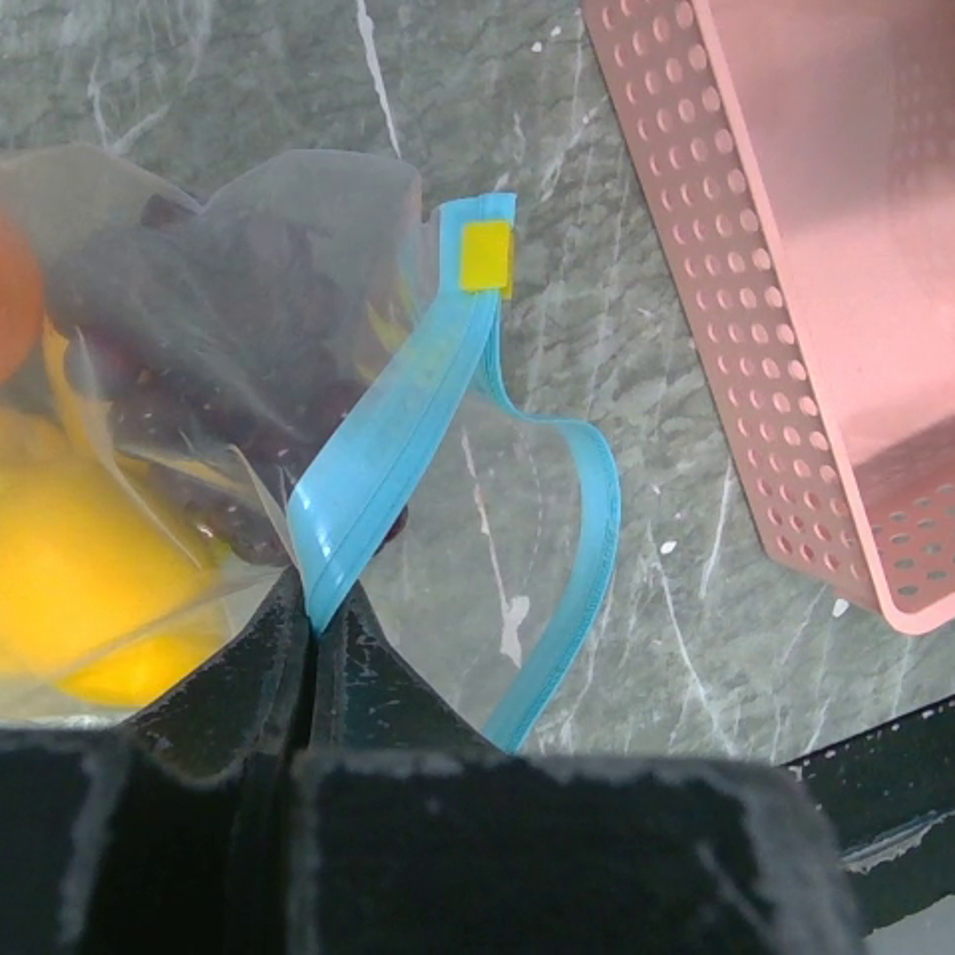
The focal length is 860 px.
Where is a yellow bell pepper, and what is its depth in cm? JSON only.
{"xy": [8, 566], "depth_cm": 23.2}
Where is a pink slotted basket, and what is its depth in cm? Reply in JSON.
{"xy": [906, 154], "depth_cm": 39.5}
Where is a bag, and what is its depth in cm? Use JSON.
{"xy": [150, 392], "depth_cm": 29.0}
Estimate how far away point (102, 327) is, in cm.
30.4
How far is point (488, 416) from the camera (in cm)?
37.2
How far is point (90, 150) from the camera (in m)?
0.321
